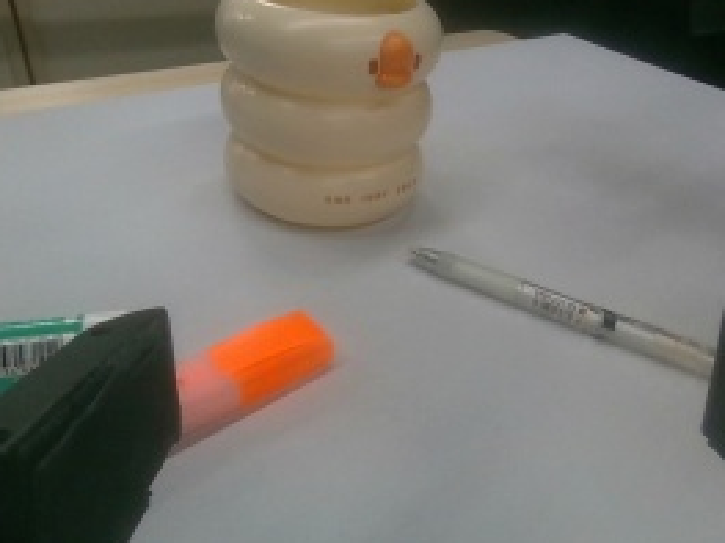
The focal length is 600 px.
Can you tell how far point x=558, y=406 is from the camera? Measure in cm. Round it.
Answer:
22
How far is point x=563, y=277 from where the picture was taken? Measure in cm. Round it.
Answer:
28
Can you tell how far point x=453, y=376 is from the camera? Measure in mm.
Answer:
224
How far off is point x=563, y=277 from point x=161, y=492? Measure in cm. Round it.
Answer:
20
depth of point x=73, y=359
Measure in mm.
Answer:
77
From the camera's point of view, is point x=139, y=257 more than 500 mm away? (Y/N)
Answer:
N.
